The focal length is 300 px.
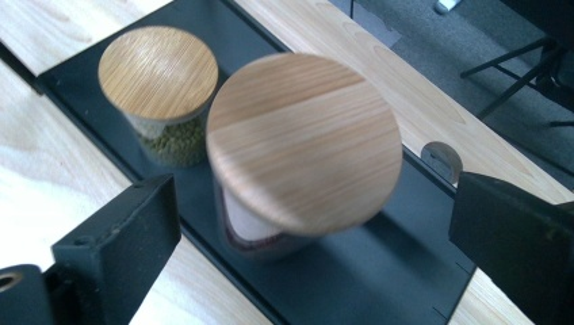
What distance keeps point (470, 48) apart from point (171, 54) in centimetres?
187.0

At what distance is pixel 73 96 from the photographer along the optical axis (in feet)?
1.000

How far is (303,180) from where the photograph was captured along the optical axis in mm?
127

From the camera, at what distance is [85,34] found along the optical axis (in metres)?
0.343

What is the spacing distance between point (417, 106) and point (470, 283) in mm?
218

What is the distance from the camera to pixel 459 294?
0.298 meters

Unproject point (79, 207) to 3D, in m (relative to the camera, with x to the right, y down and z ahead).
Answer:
(-0.195, 0.043, 0.275)

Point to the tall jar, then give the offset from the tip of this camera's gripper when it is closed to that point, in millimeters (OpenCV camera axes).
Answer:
(303, 145), offset (-1, -14, 21)

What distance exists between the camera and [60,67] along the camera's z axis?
0.318 metres

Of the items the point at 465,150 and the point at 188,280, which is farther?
the point at 465,150

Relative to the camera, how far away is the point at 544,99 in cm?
159.1

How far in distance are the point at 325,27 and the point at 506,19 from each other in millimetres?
2005

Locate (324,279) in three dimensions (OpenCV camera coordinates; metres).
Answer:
(0.036, 0.111, 0.277)

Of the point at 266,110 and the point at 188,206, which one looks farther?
the point at 188,206

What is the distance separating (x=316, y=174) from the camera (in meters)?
0.129

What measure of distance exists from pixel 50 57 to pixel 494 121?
174.7cm

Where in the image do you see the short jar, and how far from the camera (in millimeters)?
(159,87), 227 millimeters

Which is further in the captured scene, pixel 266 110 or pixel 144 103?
pixel 144 103

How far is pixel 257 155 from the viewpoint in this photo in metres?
0.127
